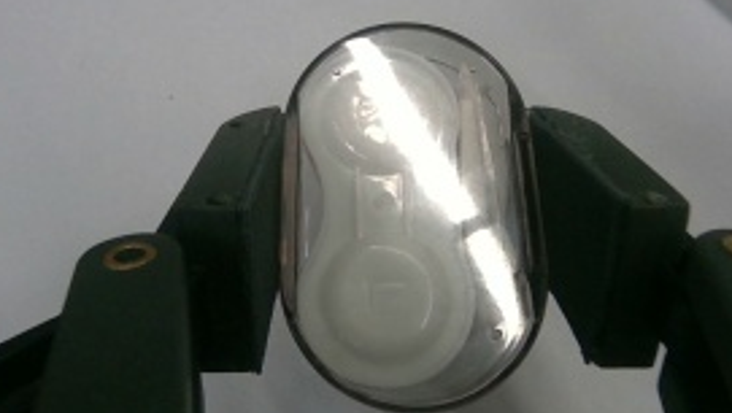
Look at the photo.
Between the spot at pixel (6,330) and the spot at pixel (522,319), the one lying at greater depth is the spot at pixel (6,330).
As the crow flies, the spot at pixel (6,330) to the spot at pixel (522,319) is 11.5cm.
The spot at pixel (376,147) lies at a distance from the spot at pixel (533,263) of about 2.8cm.
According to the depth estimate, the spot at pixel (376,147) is 8.6cm from the camera.
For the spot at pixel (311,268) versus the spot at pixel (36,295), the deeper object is the spot at pixel (36,295).
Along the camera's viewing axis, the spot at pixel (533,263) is 8.6cm out.
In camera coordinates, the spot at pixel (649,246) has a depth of 7.3cm.
